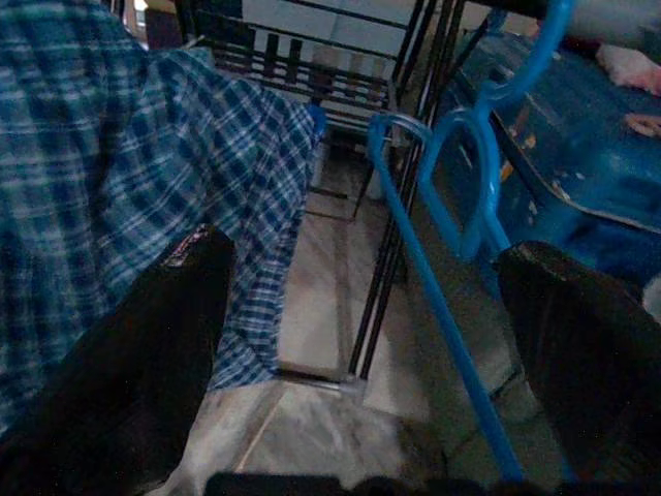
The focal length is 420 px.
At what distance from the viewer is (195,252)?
3.28 inches

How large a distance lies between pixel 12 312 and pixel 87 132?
0.095m

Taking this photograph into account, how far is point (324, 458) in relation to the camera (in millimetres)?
779

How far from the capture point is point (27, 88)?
0.175 metres

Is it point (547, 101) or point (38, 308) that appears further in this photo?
point (547, 101)

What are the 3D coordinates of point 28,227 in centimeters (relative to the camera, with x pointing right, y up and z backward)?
(-13.9, 0.6, -18.8)

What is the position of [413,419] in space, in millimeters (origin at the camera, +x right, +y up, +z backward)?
(167, -370, -864)

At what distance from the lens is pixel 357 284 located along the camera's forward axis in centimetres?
111.0

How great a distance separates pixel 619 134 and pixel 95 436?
571 millimetres

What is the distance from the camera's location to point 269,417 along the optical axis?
818 mm

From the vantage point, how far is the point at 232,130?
27.1 centimetres

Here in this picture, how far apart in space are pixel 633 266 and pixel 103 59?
0.603 metres

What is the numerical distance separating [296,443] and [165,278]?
813 mm

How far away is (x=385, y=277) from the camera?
2.674 feet

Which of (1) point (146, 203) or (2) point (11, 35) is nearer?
(2) point (11, 35)

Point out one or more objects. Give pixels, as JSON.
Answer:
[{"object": "blue plastic hanger", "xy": [454, 196]}]

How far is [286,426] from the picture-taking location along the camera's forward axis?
0.812m

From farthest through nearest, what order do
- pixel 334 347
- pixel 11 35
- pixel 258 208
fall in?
pixel 334 347 > pixel 258 208 > pixel 11 35
